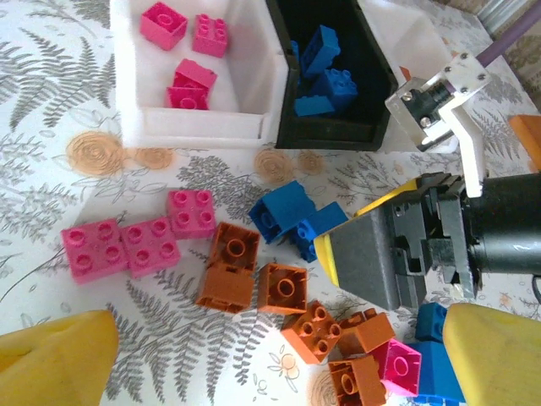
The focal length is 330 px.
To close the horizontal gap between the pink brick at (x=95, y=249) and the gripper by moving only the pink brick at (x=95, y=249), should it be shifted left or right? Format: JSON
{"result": "right"}
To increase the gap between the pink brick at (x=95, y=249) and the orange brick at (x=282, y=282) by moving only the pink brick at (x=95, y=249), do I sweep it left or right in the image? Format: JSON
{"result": "left"}
